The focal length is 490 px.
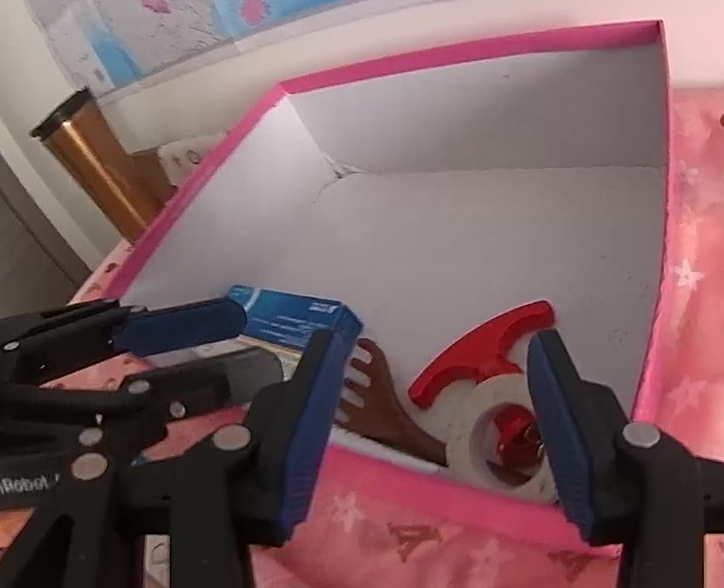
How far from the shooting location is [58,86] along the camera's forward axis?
71.9 cm

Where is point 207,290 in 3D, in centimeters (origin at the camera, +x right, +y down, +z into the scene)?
(-11.2, 0.0, 34.4)

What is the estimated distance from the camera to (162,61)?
1.628 ft

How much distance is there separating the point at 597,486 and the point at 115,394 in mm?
128

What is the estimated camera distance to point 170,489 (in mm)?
78

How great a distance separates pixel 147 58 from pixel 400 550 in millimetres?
567

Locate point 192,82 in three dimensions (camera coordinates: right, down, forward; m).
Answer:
(-0.199, -0.230, 0.498)

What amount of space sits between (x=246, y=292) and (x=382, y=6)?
0.227 m

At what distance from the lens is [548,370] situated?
99 millimetres

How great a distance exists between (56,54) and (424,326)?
0.762m

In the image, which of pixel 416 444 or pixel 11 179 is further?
pixel 11 179

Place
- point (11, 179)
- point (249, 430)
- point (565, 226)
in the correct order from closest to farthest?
point (249, 430), point (565, 226), point (11, 179)

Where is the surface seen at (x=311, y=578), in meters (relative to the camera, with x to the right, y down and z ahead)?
(-0.030, 0.145, 0.221)

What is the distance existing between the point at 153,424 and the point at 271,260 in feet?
0.857

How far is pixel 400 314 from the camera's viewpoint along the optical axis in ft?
0.991

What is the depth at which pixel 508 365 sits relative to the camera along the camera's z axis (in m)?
0.228

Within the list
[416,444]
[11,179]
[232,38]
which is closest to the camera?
[416,444]

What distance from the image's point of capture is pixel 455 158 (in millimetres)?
347

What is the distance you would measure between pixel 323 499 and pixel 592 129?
269 mm

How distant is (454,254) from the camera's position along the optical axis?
1.025ft

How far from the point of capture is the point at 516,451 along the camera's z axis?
19.5 centimetres

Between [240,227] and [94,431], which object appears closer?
[94,431]

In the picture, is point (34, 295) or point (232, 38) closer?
point (232, 38)
